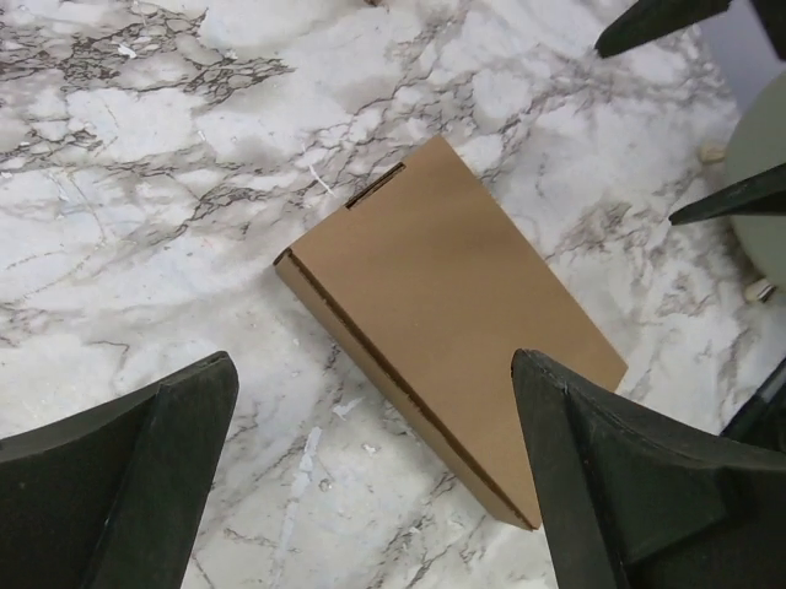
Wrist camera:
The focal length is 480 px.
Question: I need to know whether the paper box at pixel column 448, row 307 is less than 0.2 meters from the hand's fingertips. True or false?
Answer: True

